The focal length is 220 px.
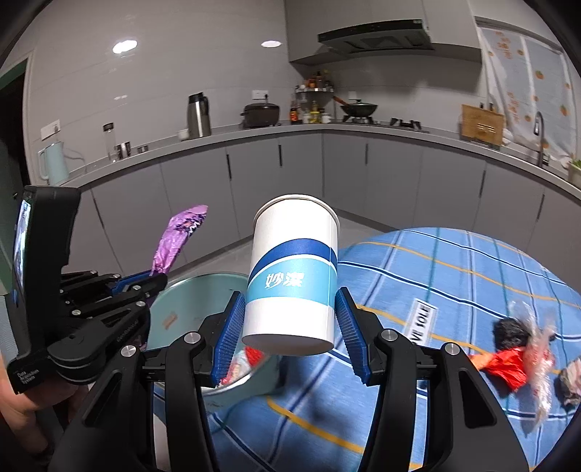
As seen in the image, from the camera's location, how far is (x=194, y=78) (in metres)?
1.31

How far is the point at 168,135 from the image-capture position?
1.39m

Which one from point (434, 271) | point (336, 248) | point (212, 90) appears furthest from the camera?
point (212, 90)

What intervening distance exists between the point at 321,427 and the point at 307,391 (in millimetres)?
39

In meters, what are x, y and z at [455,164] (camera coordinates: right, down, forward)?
(0.986, -0.432, 0.992)

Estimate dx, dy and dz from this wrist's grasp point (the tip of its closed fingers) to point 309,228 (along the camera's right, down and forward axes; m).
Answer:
(0.012, -0.042, 0.000)

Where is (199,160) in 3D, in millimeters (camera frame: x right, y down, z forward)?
(-483, -426, 1108)

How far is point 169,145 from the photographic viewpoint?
95.3 cm

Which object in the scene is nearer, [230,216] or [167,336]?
[167,336]

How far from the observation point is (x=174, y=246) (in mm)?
222

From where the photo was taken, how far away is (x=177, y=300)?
0.35m

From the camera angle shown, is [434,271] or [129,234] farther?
[129,234]

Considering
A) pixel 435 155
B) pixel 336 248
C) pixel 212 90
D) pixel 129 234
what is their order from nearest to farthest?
1. pixel 336 248
2. pixel 129 234
3. pixel 435 155
4. pixel 212 90

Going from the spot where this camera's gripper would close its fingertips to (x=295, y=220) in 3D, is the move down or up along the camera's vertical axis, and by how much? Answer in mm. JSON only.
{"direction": "up", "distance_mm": 47}

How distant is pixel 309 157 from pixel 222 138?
2.464ft

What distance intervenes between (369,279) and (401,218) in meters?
1.34

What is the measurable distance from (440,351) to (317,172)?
5.986 ft

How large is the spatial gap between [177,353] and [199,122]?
126.5cm

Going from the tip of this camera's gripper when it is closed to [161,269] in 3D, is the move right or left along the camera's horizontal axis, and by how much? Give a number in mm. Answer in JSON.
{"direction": "left", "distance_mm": 128}

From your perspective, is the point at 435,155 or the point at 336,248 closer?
the point at 336,248

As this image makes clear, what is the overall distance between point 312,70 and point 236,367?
2.67 m

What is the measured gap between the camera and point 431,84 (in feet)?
4.00

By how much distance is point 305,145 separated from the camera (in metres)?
1.60

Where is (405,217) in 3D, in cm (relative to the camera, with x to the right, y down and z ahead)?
(82.5, -14.4, 141.0)

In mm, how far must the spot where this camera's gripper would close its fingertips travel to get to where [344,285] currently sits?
193

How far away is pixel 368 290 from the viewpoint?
287 millimetres

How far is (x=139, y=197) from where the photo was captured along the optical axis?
949mm
